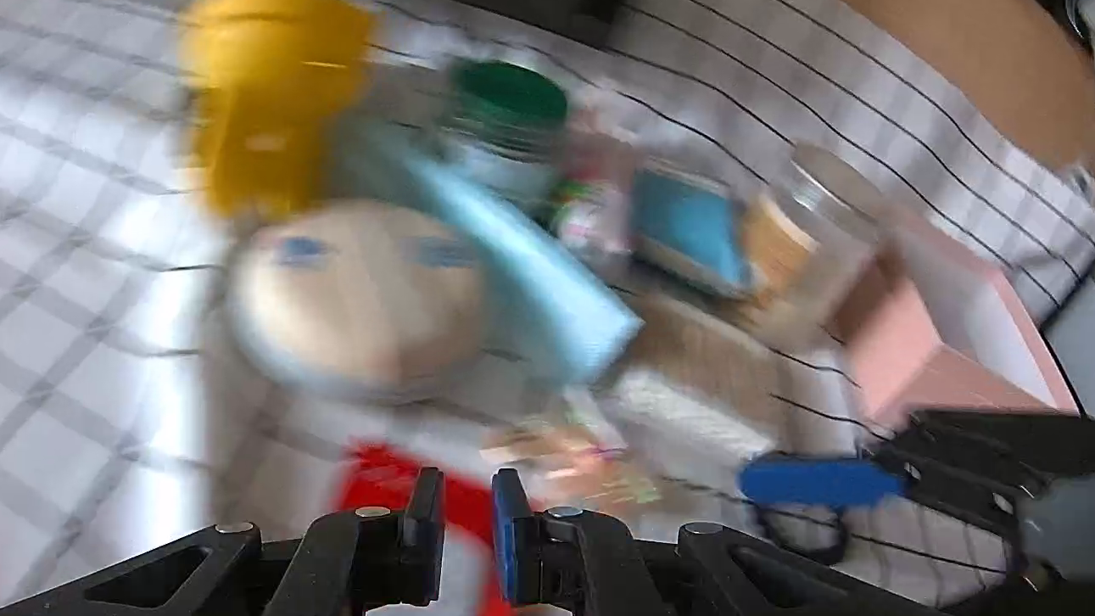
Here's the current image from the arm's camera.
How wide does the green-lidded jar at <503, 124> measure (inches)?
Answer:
2.2 inches.
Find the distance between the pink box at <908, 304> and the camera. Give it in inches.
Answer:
12.4 inches.
